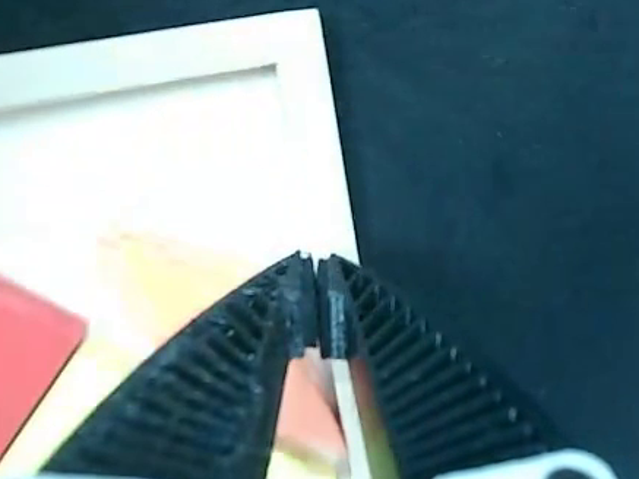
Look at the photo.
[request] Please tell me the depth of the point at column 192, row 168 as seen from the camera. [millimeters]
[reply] Looks like 148 millimeters.
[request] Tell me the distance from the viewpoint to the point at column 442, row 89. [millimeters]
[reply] The depth is 150 millimeters.
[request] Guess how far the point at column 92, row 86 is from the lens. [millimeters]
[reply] 140 millimeters from the camera.
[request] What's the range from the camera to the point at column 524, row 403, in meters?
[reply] That's 0.092 meters.
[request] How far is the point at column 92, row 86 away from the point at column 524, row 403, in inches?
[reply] My estimate is 4.1 inches.
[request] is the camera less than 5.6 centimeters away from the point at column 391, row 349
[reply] No
